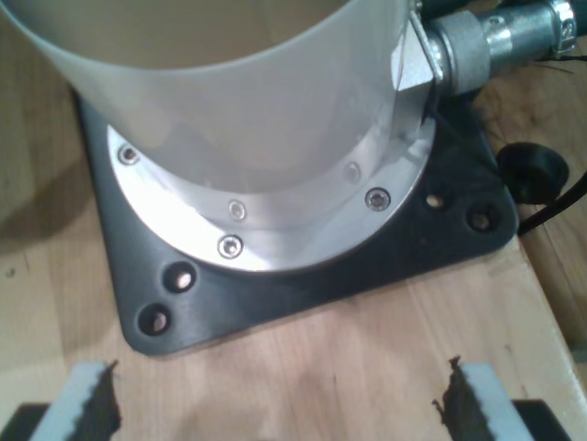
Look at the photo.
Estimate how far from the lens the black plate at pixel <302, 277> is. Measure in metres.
0.205 m

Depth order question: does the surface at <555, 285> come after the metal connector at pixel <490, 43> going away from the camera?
yes

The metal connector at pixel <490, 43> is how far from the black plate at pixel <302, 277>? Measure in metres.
0.099 m

